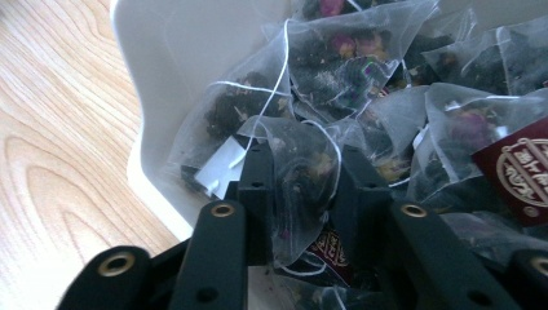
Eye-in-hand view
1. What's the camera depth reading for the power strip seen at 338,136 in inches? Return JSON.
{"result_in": null}
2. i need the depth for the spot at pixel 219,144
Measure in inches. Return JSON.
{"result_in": 3.9}
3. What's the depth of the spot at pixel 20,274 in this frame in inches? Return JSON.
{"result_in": 5.2}
